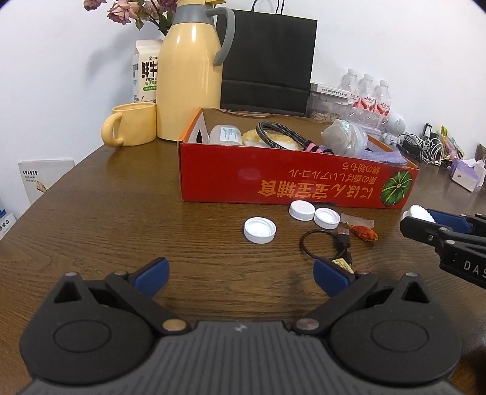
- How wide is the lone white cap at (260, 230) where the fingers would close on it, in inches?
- The lone white cap at (260, 230): about 1.2 in.
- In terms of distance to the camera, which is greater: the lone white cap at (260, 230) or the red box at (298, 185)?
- Farther: the red box
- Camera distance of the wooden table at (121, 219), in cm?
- Around 21.8 cm.
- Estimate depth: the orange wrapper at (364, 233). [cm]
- Depth: 21.9 cm.
